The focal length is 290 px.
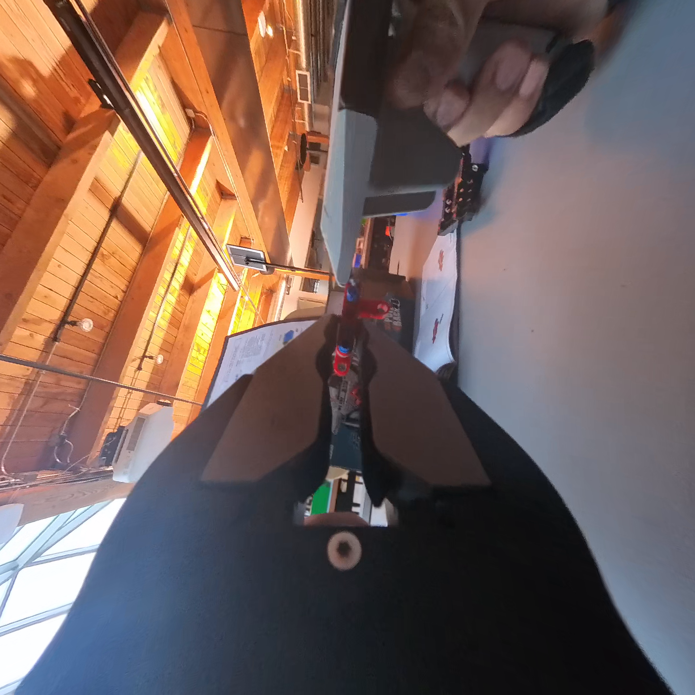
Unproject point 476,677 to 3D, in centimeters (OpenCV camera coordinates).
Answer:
(1.7, 4.3, 3.8)

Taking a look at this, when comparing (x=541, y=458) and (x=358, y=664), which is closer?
(x=358, y=664)

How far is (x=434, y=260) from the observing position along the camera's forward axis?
0.385 meters

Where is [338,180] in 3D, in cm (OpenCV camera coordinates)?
(-0.4, -6.8, 11.9)

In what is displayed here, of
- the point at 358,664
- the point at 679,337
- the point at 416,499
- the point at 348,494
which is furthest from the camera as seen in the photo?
the point at 348,494

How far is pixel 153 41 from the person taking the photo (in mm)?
2922

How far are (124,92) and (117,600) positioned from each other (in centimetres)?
379.5

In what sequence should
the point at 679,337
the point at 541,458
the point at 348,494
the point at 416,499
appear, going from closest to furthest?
the point at 416,499 < the point at 679,337 < the point at 541,458 < the point at 348,494

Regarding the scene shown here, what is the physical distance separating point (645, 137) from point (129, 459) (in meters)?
3.567

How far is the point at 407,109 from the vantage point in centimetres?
12.2

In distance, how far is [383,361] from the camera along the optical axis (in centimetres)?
10.1

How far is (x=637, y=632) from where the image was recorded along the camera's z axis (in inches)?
3.55

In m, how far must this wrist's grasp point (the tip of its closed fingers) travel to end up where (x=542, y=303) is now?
0.108

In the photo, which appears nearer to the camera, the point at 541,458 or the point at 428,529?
the point at 428,529

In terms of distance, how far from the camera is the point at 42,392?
8.678ft

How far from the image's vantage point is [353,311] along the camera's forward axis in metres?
0.137

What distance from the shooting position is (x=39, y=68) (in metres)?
2.222

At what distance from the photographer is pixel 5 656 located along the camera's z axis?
11.823 ft

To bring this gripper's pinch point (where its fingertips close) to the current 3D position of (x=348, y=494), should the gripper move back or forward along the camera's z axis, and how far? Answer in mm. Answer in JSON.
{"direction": "forward", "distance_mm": 1662}

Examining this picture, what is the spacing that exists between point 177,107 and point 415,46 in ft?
17.430

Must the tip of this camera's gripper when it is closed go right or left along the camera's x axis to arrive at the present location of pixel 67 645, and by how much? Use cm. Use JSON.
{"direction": "left", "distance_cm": 4.1}

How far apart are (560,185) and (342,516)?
20.2 centimetres

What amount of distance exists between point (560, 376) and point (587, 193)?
8.8cm

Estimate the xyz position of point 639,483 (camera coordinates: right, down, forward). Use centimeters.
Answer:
(9.6, 4.5, 9.6)

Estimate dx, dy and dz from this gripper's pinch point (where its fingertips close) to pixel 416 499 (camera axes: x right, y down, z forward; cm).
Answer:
(1.6, 4.8, -8.8)

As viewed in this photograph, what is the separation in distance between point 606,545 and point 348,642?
116 millimetres

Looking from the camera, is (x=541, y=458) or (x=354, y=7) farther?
(x=541, y=458)
